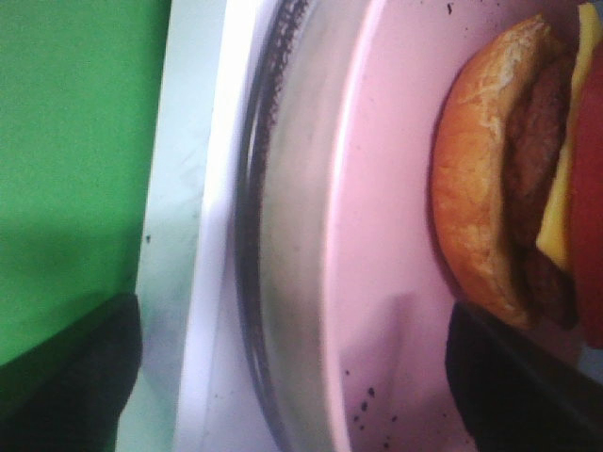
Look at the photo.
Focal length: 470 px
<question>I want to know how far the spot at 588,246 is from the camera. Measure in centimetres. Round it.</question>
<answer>13 centimetres</answer>
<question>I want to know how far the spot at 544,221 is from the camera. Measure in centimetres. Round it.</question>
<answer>14 centimetres</answer>
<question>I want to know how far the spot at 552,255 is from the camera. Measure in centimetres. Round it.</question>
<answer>14 centimetres</answer>
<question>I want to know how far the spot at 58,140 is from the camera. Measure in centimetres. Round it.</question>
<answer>13 centimetres</answer>
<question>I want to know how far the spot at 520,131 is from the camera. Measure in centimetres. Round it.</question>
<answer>15 centimetres</answer>
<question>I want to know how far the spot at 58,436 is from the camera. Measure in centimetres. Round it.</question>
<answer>7 centimetres</answer>
